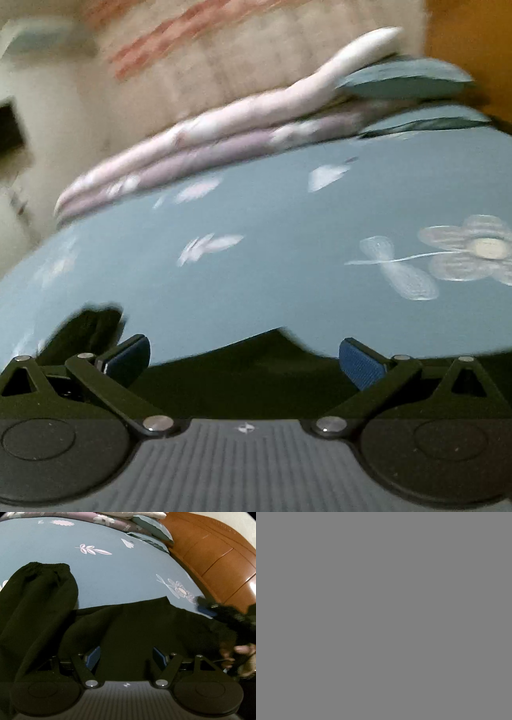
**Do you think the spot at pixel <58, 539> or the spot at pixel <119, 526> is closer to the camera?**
the spot at pixel <58, 539>

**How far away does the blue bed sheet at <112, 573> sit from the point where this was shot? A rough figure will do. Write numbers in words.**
thirty-one centimetres

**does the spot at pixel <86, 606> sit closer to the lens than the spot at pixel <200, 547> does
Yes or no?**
yes

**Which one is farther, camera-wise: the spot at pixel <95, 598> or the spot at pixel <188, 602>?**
the spot at pixel <188, 602>

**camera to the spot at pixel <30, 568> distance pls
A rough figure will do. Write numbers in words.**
sixteen centimetres

